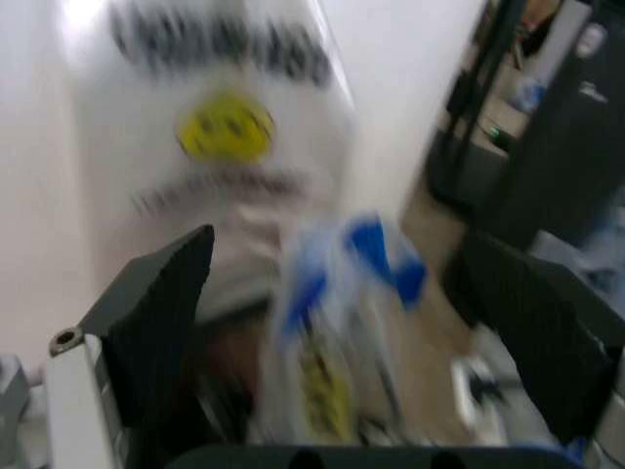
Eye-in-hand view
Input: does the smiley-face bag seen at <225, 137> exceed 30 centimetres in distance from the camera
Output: Yes
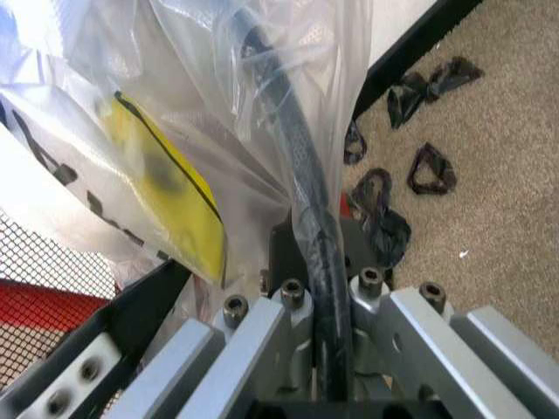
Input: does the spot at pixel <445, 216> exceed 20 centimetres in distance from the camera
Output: Yes
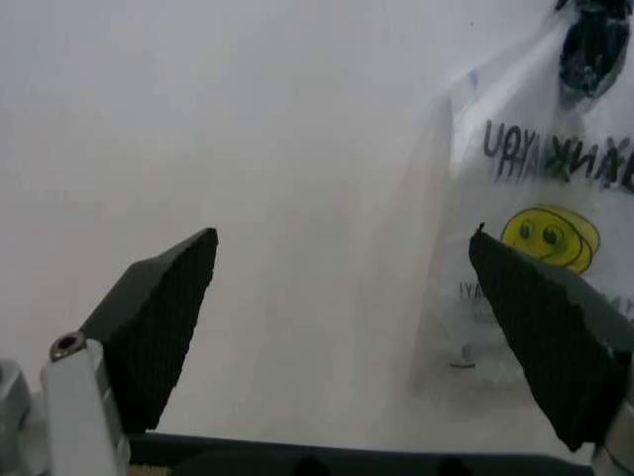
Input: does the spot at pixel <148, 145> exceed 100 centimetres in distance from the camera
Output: No
